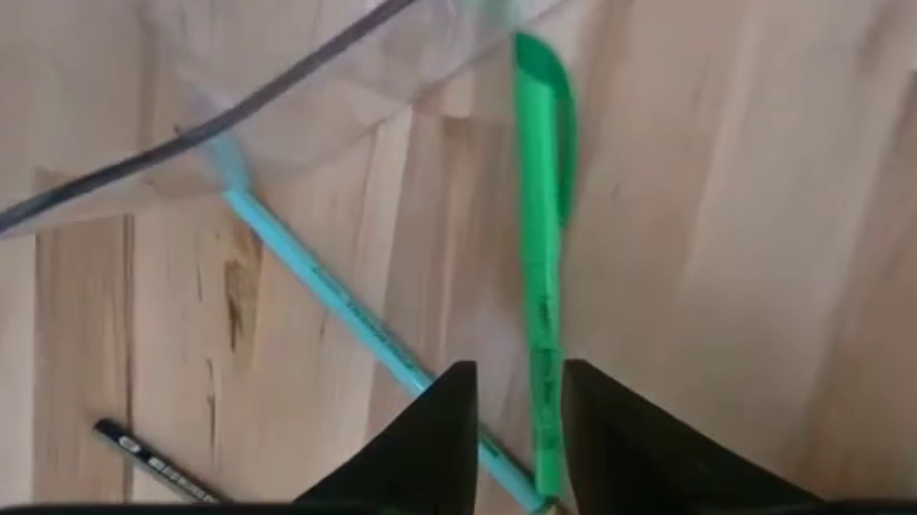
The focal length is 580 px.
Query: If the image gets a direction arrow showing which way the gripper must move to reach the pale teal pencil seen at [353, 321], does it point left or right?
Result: left
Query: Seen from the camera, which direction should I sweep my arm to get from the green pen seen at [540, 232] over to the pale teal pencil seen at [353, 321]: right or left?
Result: left
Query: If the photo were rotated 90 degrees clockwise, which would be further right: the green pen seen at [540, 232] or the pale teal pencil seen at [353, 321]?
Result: the green pen
